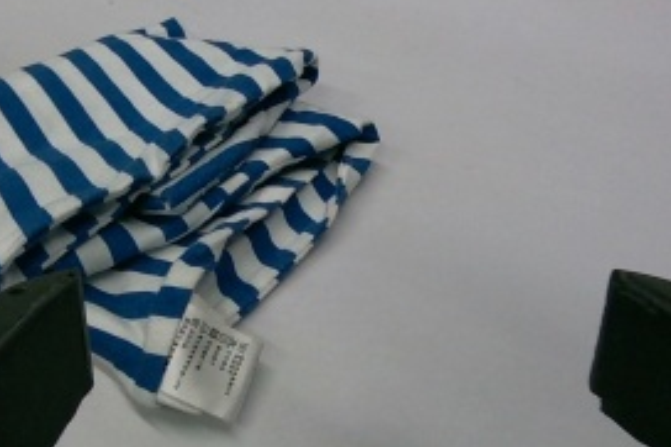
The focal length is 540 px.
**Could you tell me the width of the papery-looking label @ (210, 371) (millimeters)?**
I'd estimate 24 millimeters.

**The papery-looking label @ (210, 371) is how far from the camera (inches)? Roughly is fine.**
It's about 6 inches away.

